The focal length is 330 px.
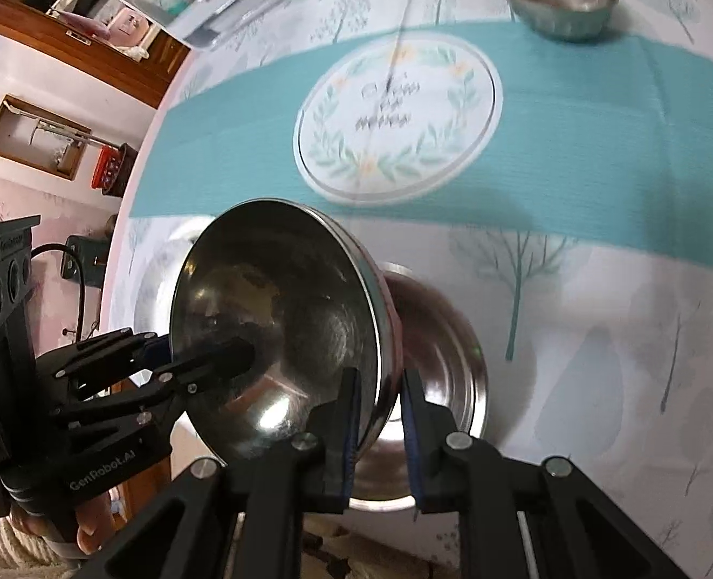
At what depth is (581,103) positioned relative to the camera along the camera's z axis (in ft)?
0.586

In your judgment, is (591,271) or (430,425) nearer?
(430,425)

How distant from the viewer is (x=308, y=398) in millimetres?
161

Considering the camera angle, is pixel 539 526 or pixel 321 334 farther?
pixel 321 334

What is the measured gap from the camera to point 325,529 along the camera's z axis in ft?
0.748

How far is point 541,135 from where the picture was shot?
193 millimetres

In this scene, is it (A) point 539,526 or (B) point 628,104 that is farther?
(B) point 628,104

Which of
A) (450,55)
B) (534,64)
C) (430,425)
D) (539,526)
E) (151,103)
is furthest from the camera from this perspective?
(151,103)

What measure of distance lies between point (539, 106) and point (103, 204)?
1.819m

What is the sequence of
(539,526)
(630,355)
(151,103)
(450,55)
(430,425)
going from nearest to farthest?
(539,526) < (430,425) < (630,355) < (450,55) < (151,103)

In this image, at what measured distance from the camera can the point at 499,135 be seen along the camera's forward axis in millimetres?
209

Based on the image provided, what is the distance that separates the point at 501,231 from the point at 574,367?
0.101 metres

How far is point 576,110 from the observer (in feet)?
0.591

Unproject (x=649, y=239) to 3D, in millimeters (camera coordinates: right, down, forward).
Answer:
(189, -33, 149)

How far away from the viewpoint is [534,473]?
6.3cm

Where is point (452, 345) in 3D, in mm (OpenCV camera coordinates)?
(49, 29, 163)

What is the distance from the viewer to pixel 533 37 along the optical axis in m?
0.200

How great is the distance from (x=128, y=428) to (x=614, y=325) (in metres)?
0.252

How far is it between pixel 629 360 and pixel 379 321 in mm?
167

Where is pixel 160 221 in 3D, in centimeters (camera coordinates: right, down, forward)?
(-28.5, -9.7, 41.2)

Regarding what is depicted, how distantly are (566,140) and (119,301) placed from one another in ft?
2.078

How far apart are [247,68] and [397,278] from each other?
422 millimetres

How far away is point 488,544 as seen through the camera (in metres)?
0.042
